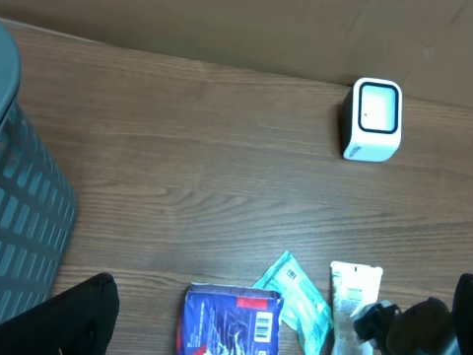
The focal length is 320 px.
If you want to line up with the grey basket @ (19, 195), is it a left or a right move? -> left
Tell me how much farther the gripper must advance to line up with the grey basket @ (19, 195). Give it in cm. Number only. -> 17.8
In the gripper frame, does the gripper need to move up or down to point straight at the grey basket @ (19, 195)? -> down
